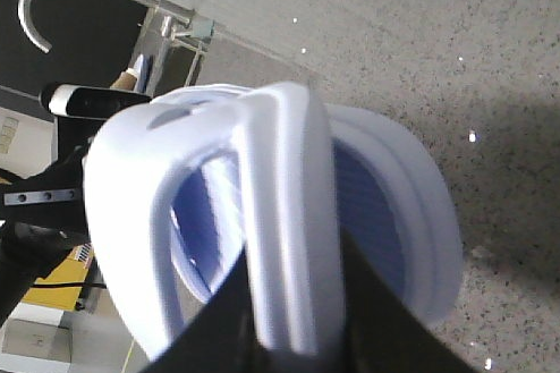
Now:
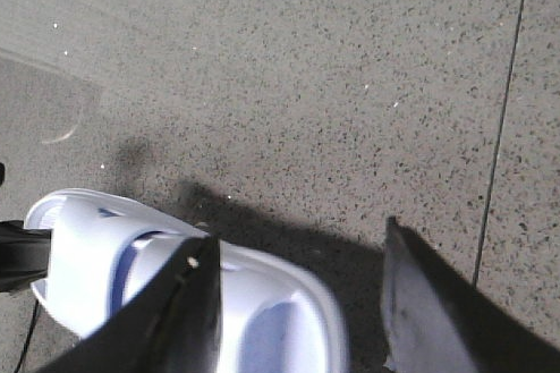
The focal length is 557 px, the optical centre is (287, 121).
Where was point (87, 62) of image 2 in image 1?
[325, 62]
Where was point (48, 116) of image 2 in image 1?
hidden
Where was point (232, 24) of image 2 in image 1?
[520, 32]
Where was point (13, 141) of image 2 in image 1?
hidden
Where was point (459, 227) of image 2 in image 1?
out of view
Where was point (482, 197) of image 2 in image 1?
out of view
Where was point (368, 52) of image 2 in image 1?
out of view
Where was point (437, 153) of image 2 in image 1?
out of view
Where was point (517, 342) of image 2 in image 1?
on the gripper
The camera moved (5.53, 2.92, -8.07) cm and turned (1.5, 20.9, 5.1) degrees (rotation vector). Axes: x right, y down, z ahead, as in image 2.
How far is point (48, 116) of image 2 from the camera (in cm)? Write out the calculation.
Same point in image 1: hidden, so can't triangulate
Depth ≈ 74.2 cm
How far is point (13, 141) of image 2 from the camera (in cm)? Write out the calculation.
Same point in image 1: hidden, so can't triangulate
Depth ≈ 81.0 cm
